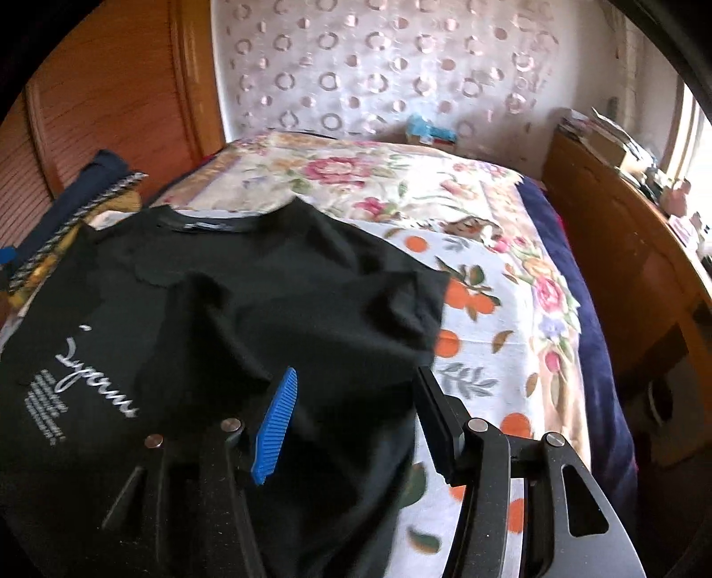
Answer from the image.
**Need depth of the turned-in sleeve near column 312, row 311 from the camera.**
approx. 16.0 cm

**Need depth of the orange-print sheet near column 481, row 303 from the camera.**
approx. 18.9 cm

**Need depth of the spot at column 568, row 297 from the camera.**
approx. 52.3 cm

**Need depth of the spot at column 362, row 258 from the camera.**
approx. 19.1 cm

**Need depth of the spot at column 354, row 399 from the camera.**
approx. 12.8 cm

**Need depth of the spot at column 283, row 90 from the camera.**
approx. 142.4 cm

